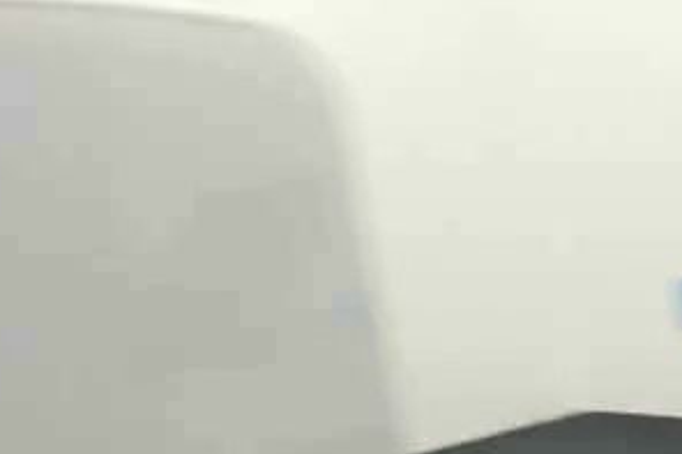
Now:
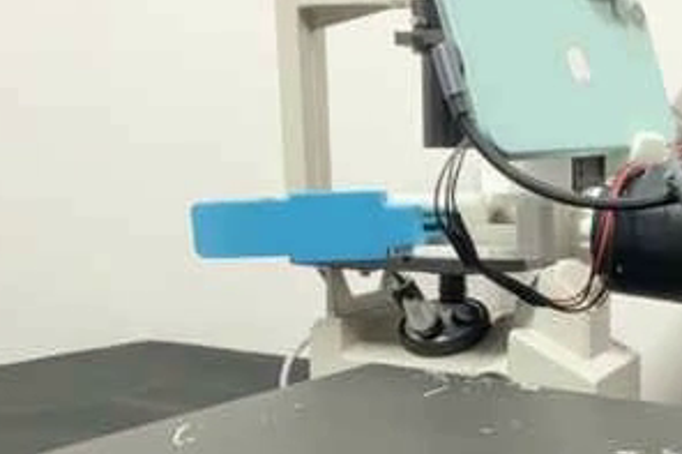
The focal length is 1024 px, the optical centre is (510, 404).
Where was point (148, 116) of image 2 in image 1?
[582, 200]
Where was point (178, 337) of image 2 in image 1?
[617, 407]
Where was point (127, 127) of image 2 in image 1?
[563, 214]
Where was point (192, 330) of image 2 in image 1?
[630, 400]
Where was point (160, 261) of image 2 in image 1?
[597, 336]
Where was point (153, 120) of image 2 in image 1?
[586, 204]
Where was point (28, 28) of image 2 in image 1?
[477, 138]
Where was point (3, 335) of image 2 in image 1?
[466, 416]
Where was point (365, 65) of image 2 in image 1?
out of view
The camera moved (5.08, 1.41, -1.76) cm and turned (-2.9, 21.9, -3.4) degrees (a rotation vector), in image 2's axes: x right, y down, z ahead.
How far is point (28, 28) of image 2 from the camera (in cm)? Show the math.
In image 1: (477, 138)
Lens distortion: too large to triangulate
Depth by eye ~ 115.8 cm
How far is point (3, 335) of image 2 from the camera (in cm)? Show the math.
In image 1: (466, 416)
Lens distortion: too large to triangulate
Depth by eye ~ 122.3 cm
